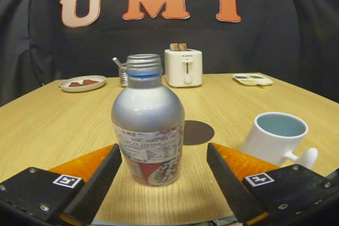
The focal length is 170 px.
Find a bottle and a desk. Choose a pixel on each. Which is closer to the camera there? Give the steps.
Bottle: pixel (148, 123), depth ≈ 12.8 cm
Desk: pixel (40, 128), depth ≈ 30.2 cm
Compare the depths: 12.8 < 30.2
Closer: bottle
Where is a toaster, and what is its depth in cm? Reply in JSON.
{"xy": [183, 67], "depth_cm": 57.1}
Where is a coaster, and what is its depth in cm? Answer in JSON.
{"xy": [196, 131], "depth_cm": 29.9}
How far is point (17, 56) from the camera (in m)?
0.715
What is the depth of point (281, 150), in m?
0.127
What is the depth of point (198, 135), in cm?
28.1
